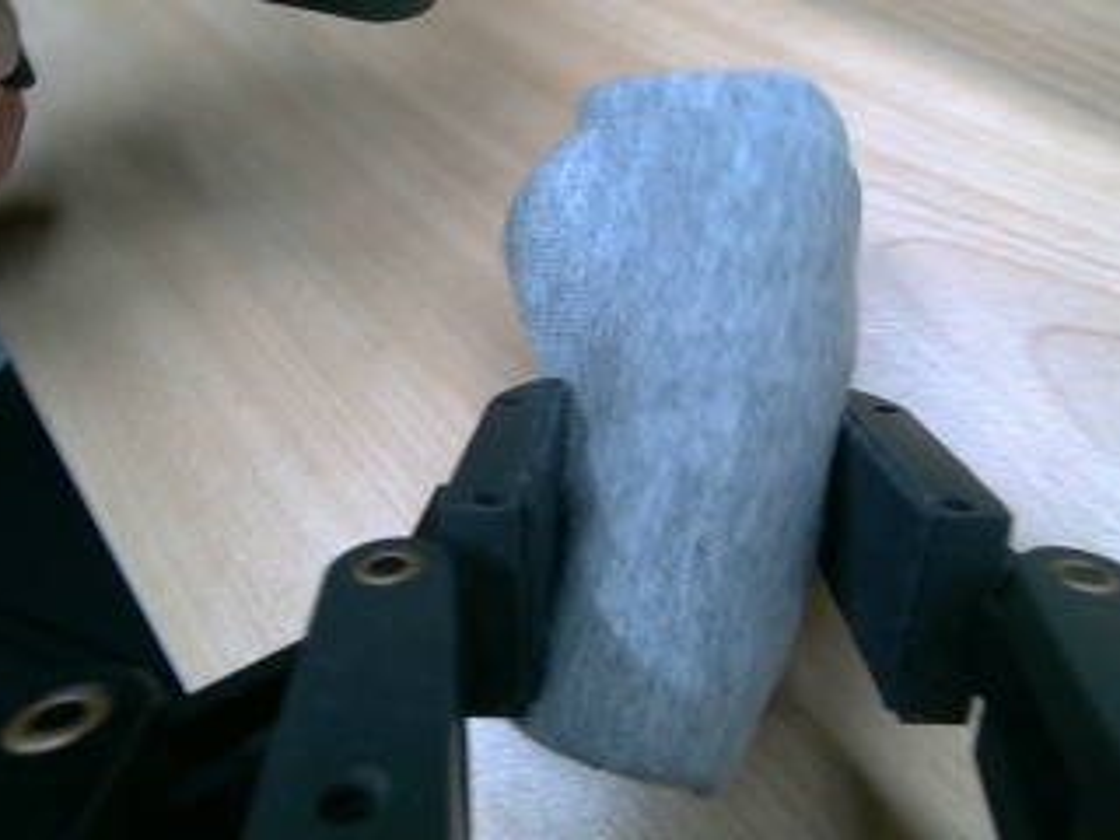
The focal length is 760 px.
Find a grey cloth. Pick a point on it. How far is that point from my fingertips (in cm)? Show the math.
Where the fingertips would meet: at (688, 478), depth ≈ 11.2 cm
Grey cloth: at (684, 225), depth ≈ 8.4 cm
Ahead = object depth − fingertip depth = 8.4 − 11.2 = -2.8 cm
Right of the fingertips ≈ -0.3 cm
Down from the fingertips ≈ -3.0 cm
Distance = √(ahead² + right² + down²) = √((-2.8)² + (-0.3)² + (-3.0)²) = 4.1 cm
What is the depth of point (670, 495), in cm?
7.9
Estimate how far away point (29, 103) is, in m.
0.222
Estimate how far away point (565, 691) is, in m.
0.080
